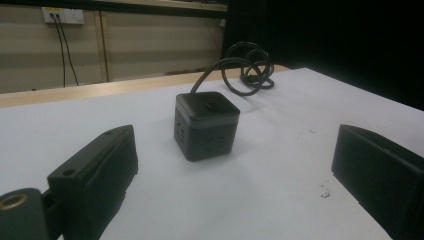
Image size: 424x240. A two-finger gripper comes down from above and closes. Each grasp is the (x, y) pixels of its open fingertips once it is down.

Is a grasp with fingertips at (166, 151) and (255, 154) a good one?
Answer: No

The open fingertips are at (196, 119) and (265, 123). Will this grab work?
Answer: No

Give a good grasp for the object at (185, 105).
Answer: [[173, 111], [236, 140]]

